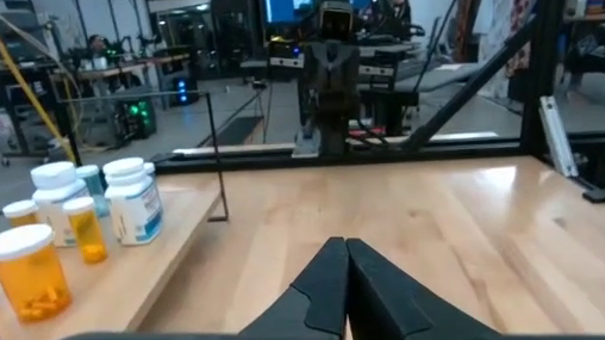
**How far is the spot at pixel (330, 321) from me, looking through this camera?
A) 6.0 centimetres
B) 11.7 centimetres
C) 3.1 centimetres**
A

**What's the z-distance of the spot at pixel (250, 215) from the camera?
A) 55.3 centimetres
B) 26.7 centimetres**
A

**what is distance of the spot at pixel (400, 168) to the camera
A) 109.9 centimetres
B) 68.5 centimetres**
B

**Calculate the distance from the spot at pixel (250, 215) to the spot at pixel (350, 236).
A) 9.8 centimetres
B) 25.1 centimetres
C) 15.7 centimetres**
C

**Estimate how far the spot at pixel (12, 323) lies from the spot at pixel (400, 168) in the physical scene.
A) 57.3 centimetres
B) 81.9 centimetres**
A

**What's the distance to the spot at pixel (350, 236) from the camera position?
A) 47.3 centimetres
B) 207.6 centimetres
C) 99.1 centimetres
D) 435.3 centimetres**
A

